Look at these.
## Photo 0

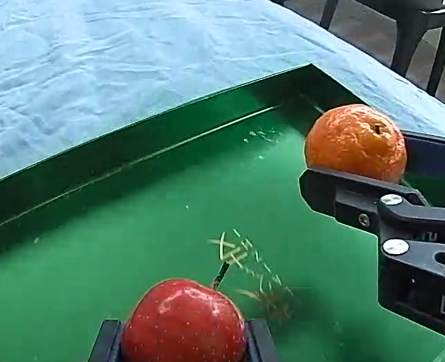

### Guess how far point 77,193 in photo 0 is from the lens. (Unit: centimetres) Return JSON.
{"value_cm": 25}

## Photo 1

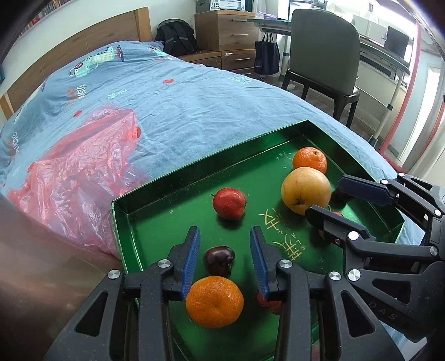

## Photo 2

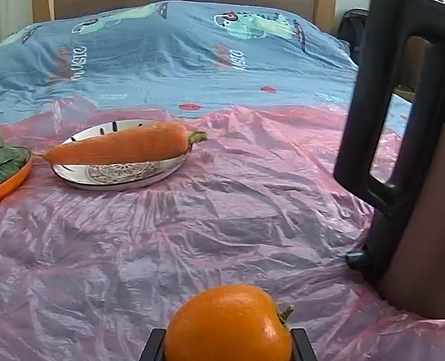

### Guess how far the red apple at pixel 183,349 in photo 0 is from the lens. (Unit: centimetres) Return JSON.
{"value_cm": 9}

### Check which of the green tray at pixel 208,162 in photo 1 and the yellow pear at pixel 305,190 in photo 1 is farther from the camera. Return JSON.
{"value": "green tray"}

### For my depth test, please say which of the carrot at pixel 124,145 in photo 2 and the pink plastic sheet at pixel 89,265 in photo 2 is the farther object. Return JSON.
{"value": "carrot"}

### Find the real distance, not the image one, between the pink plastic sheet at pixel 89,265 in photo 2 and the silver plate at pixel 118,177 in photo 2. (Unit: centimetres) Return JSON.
{"value_cm": 14}

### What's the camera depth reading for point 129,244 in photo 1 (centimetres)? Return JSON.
{"value_cm": 16}

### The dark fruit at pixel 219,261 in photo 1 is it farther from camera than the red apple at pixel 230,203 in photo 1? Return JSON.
{"value": false}

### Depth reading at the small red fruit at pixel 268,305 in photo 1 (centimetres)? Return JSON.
{"value_cm": 11}

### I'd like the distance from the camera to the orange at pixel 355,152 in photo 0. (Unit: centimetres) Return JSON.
{"value_cm": 16}

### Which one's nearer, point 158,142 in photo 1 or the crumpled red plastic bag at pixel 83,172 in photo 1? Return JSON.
{"value": "crumpled red plastic bag at pixel 83,172 in photo 1"}

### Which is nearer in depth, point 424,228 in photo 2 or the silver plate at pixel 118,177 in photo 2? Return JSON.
{"value": "point 424,228 in photo 2"}

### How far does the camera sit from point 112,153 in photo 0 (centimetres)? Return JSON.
{"value_cm": 26}

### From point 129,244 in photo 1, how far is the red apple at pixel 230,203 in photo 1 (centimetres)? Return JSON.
{"value_cm": 12}

